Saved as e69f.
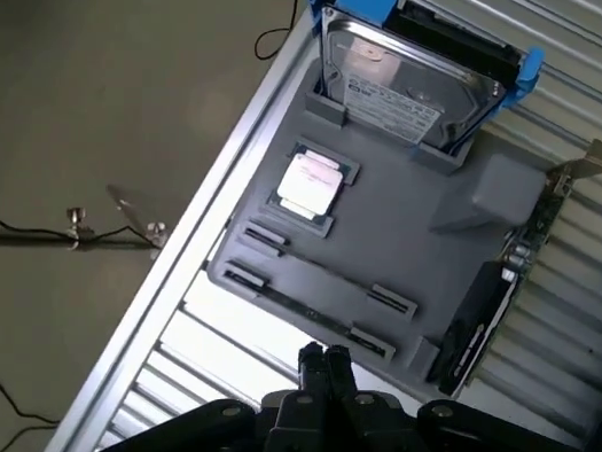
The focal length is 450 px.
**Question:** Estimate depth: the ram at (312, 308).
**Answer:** Roughly 355 mm

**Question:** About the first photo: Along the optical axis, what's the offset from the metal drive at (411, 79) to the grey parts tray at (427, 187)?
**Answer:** Roughly 112 mm

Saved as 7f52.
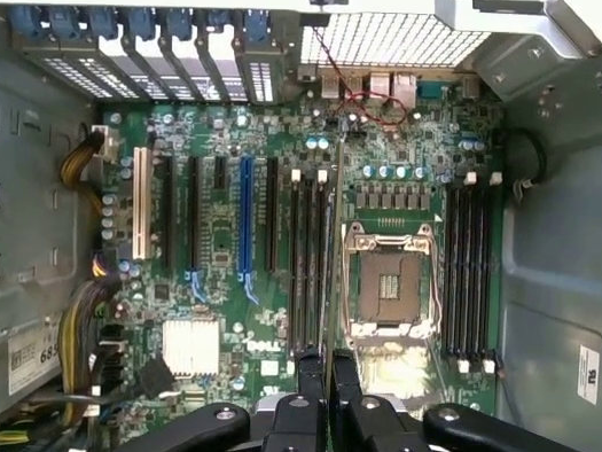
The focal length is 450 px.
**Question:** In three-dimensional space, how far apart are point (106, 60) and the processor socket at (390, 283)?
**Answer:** Roughly 256 mm

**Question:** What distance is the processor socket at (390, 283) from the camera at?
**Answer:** Roughly 364 mm

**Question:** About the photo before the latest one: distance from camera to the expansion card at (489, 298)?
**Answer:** Roughly 280 mm

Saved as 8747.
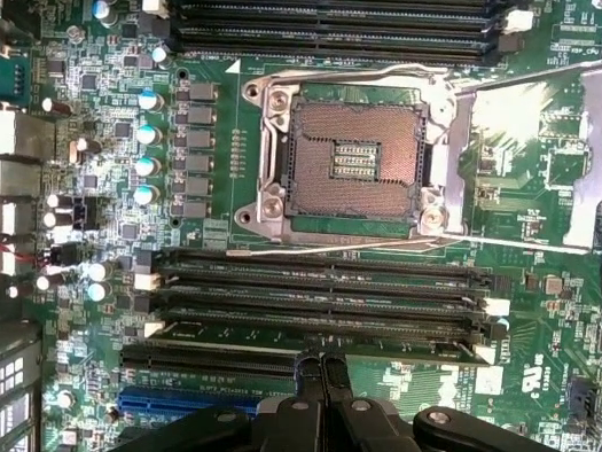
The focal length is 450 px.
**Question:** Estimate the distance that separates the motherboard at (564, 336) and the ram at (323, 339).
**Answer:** Roughly 108 mm

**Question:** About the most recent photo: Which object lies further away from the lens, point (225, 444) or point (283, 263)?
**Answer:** Point (283, 263)

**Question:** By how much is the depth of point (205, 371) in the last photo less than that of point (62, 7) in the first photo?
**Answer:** 1143 mm

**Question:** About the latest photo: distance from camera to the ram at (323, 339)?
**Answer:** Roughly 203 mm

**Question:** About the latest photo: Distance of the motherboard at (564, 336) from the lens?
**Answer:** Roughly 202 mm

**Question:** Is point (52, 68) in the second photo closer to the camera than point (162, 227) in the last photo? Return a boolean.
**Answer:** False

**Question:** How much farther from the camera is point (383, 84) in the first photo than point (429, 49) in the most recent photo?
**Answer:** 73 mm

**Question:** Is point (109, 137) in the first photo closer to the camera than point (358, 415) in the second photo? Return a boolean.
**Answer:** False

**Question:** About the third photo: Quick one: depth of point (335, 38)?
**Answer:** Roughly 198 mm

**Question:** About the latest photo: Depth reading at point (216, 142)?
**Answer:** Roughly 203 mm

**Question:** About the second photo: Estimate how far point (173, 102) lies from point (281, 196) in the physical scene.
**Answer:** Roughly 113 mm

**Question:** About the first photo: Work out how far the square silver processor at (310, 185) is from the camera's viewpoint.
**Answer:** Roughly 351 mm

